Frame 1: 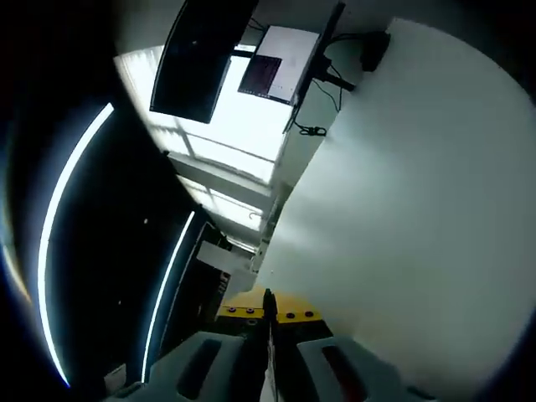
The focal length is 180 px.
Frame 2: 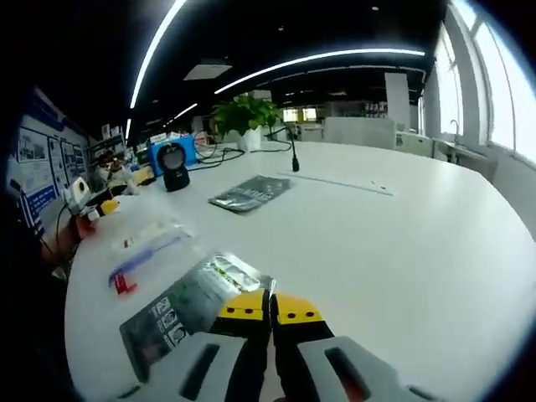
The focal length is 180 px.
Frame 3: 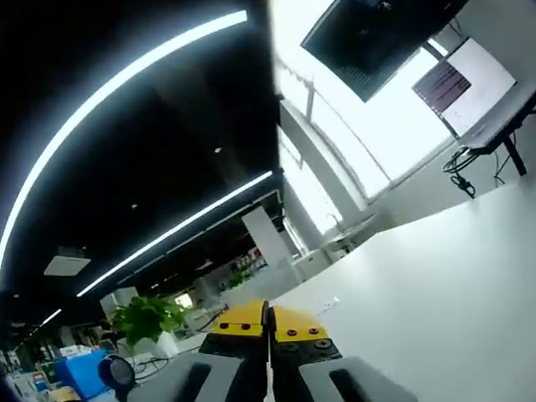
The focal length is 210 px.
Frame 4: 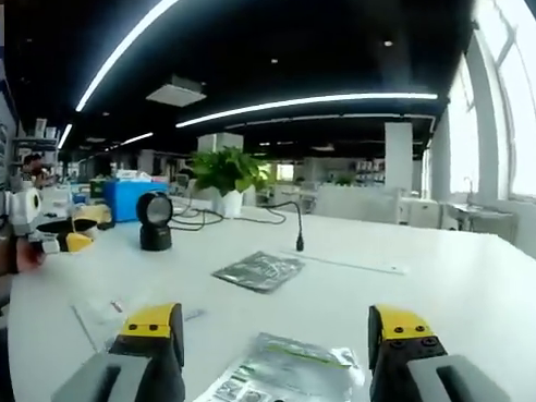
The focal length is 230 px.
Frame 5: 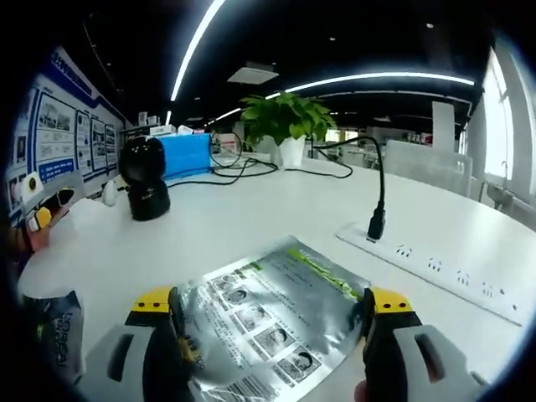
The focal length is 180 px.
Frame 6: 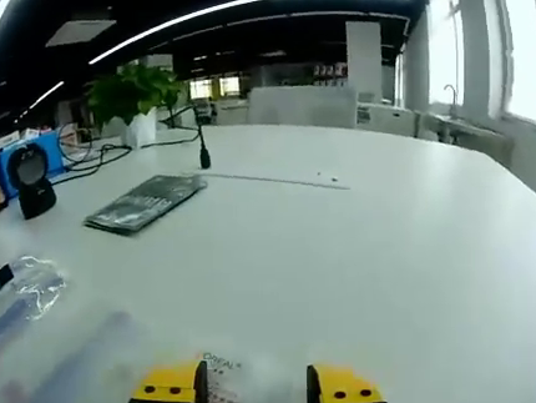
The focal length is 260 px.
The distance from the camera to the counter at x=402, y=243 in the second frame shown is 17.7 cm.
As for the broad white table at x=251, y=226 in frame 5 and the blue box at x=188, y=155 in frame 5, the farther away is the blue box.
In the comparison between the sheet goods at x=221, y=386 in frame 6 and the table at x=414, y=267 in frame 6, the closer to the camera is the sheet goods.
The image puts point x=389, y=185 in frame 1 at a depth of 12.5 cm.
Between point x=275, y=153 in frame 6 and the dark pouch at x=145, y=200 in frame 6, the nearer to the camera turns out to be the dark pouch at x=145, y=200 in frame 6.
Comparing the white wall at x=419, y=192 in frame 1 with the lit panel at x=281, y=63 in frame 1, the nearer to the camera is the white wall.
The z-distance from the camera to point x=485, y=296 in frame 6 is 14.9 cm.
